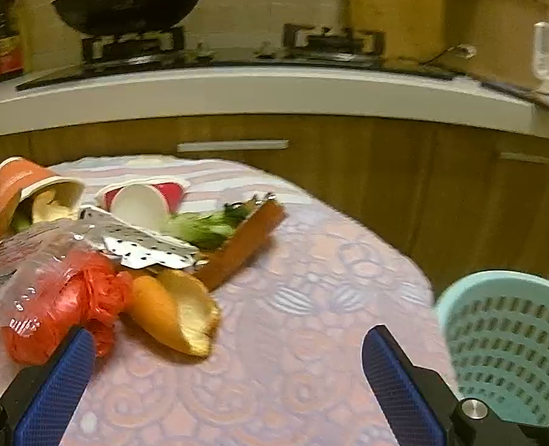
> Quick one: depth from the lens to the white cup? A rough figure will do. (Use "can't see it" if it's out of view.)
roughly 30 cm
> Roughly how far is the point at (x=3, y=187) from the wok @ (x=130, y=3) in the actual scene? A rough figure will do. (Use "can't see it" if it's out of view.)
roughly 41 cm
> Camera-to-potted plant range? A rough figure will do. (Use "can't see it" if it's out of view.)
can't see it
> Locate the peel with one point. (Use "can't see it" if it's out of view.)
(x=191, y=314)
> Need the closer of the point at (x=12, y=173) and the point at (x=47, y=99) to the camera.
the point at (x=12, y=173)
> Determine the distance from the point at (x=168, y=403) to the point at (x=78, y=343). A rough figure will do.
roughly 11 cm
